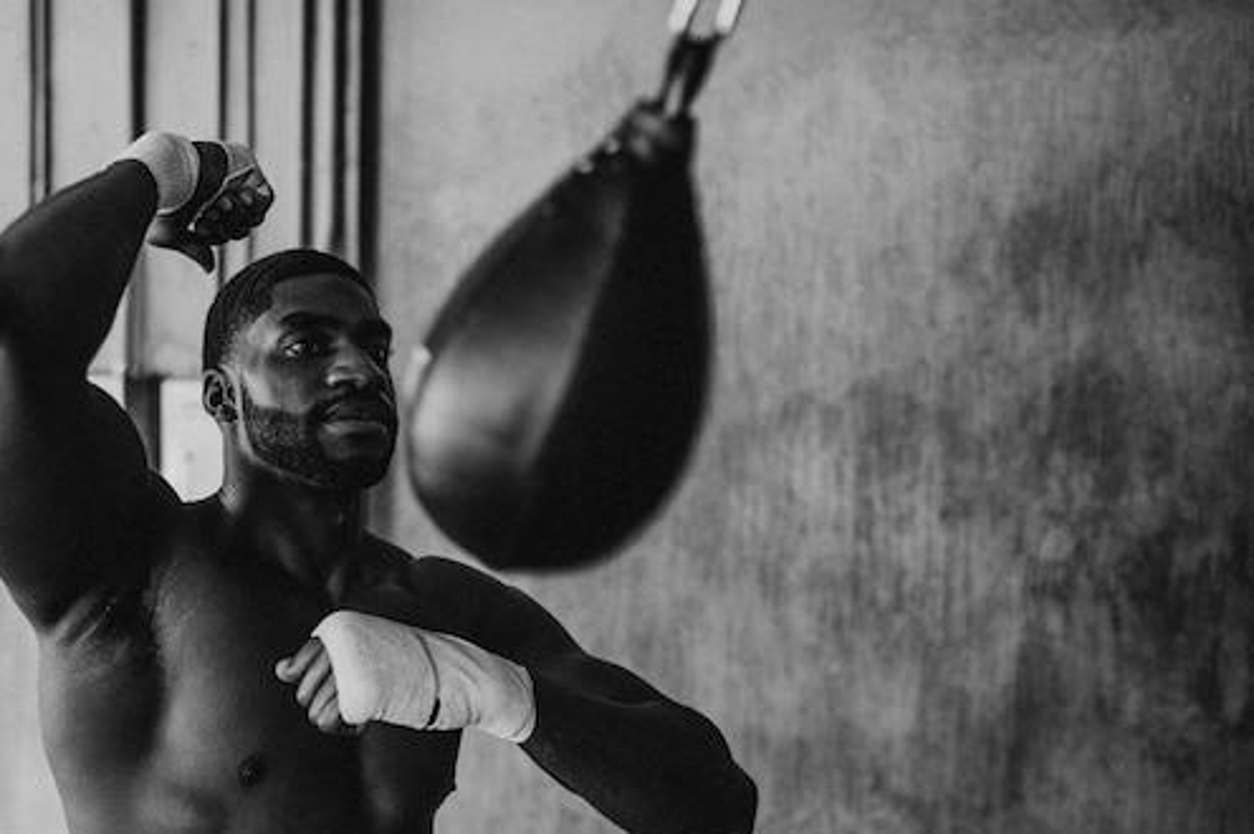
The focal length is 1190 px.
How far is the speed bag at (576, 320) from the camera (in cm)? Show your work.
Endpoints: (674, 0), (625, 543)
Actual span ≈ 38.7 cm
Span in the image = √((674 - 625)² + (543 - 0)²) = 545 px
Distance from the camera = focal length · actual span / span in the image = 1190 · 38.7 / 545 = 84.5 cm
